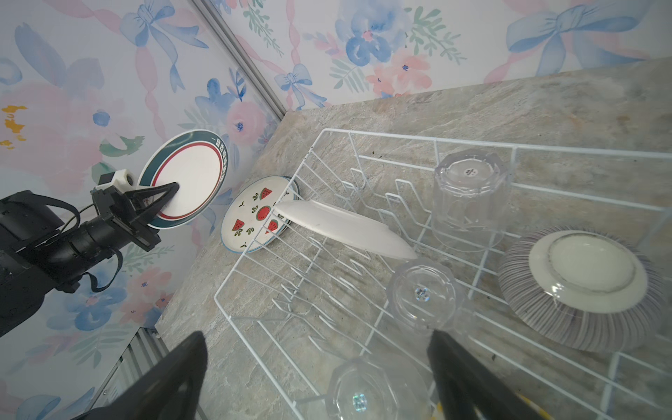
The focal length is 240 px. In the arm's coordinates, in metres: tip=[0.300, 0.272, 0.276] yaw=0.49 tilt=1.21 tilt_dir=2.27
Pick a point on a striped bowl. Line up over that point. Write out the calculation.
Striped bowl: at (578, 287)
Going straight down, the gripper lands at: (403, 380)
Gap right in the image: about 0.149 m
Gap up in the image: about 0.054 m
Image right, in the arm's axes = (cos(yaw), sin(yaw)) = (cos(0.49), sin(0.49)) = (0.882, 0.471)
Image up, in the arm's axes = (-sin(yaw), cos(yaw)) = (-0.471, 0.882)
Move = gap right * image right + gap up * image up = 0.149 * (0.882, 0.471) + 0.054 * (-0.471, 0.882) = (0.106, 0.118) m
Target = tip + move = (0.300, 0.272) + (0.106, 0.118) = (0.406, 0.390) m
Distance to move = sqrt(0.106^2 + 0.118^2) = 0.159 m
Lined up before the move (within 0.02 m)? 0.159 >= 0.02, so no
